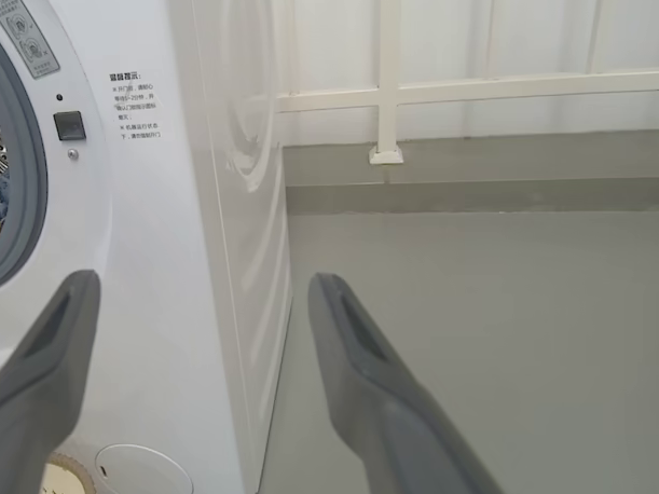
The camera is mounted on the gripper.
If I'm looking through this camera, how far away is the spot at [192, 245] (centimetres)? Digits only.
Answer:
37.0
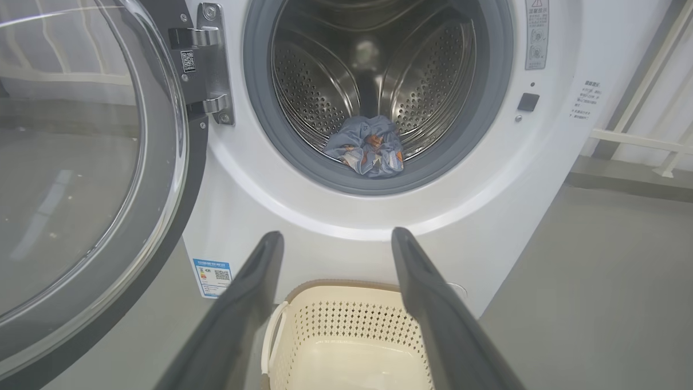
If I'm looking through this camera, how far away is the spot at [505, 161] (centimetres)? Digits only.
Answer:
38.7
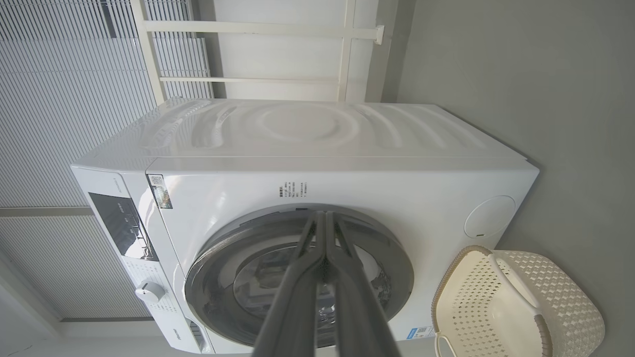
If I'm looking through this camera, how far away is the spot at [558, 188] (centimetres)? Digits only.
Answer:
40.6
